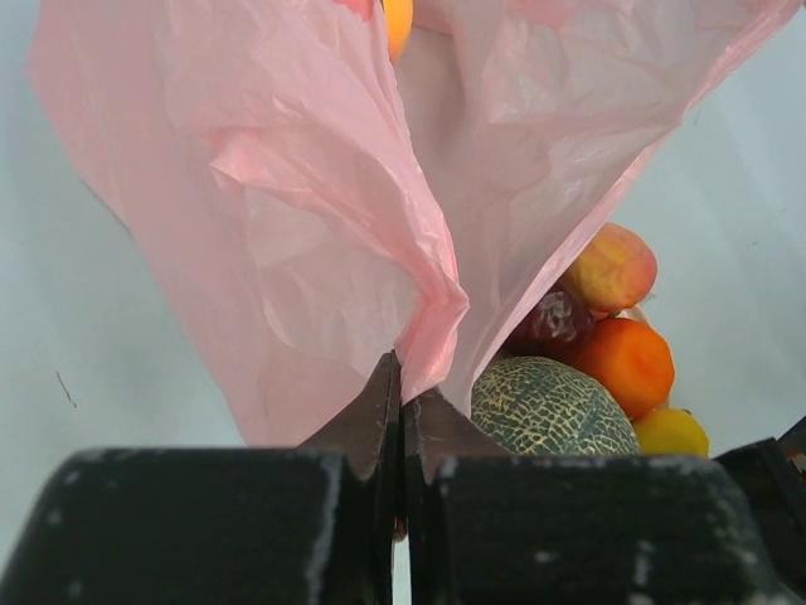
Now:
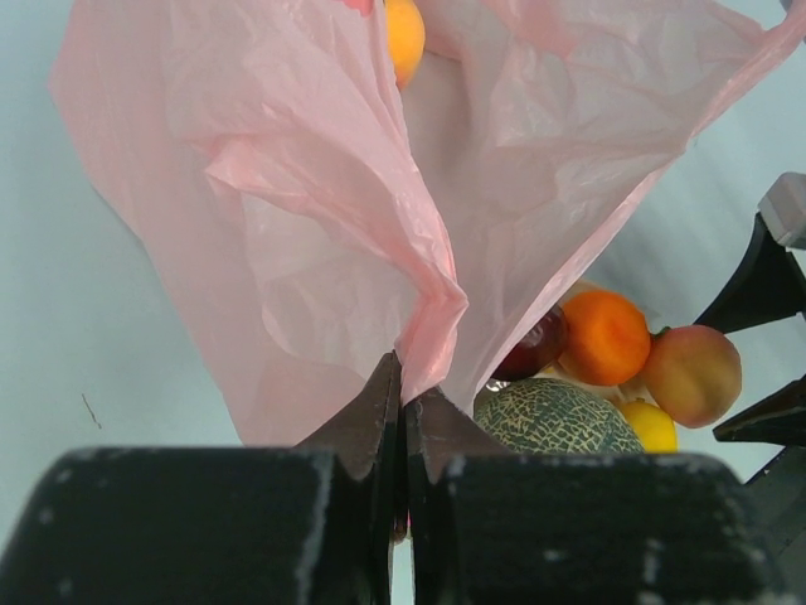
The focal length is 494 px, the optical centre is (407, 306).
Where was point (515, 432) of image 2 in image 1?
[496, 411]
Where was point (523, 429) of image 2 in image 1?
[503, 407]
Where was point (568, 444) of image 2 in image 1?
[550, 422]
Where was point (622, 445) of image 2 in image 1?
[607, 424]
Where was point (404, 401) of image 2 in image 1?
on the gripper
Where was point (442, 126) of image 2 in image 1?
[432, 102]
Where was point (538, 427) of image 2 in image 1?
[519, 406]
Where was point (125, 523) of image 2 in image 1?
on the gripper
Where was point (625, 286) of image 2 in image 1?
hidden
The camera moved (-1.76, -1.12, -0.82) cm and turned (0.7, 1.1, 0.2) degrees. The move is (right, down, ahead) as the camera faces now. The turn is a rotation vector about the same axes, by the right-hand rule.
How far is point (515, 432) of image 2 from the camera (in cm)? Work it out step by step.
Match in image 1: (496, 411)
Lens distortion: small
Without the rotation = (496, 411) rotated by (-0.7, -1.1, -0.2) degrees = (487, 417)
Disparity in x = 487 - 515 = -28 px
Pixels from centre = 487 - 407 = 80 px
Depth = (focal length * move right - pixels from centre * move ahead) / disparity = (494 * (-1.76) - 80 * (-0.82)) / (-28) = (-869.44 - (-65.6)) / (-28) = -803.84 / (-28) = 28.7 cm
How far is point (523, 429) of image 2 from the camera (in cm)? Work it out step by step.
Match in image 1: (503, 407)
Lens distortion: small
Without the rotation = (503, 407) rotated by (-0.7, -1.1, -0.2) degrees = (494, 413)
Disparity in x = 494 - 523 = -29 px
Pixels from centre = 494 - 407 = 87 px
Depth = (focal length * move right - pixels from centre * move ahead) / disparity = (494 * (-1.76) - 87 * (-0.82)) / (-29) = (-869.44 - (-71.34)) / (-29) = -798.1 / (-29) = 27.5 cm
